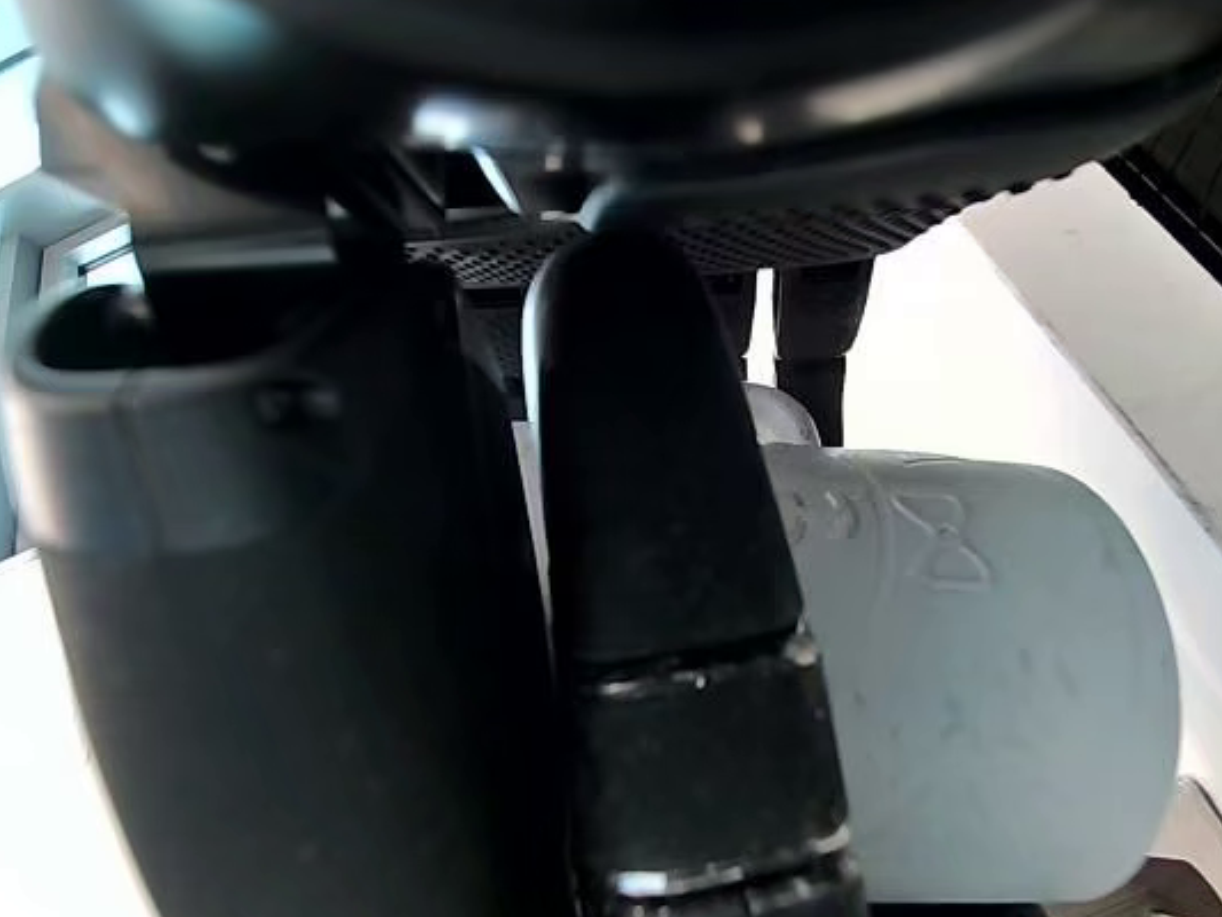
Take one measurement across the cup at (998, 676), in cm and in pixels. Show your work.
Real size ~ 4.9 cm
Edges: (948, 457), (1050, 904)
Size in pixels = sqrt((1050 - 948)**2 + (904 - 457)**2) = 458 px
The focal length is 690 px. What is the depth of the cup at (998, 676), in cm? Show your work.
Distance = focal length * real size / size in pixels = 690 * 4.9 / 458 = 7.4 cm
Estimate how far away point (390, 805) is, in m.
0.05
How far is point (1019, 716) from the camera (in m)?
0.07
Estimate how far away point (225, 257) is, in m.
0.05
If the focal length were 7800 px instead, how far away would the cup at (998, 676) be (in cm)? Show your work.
Distance = focal length * real size / size in pixels = 7800 * 4.9 / 458 = 83.4 cm
